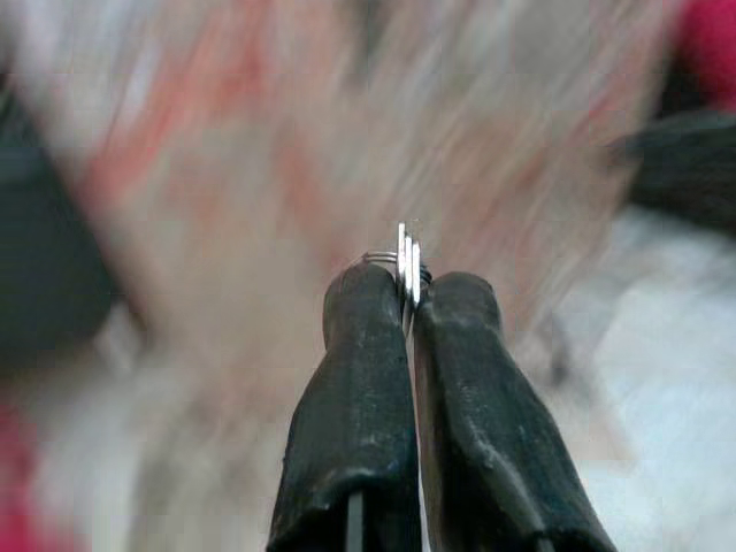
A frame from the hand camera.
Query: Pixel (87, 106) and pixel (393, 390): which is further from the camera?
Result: pixel (87, 106)
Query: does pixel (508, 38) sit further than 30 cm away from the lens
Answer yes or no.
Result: yes
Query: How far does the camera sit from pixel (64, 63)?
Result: 21.9 cm
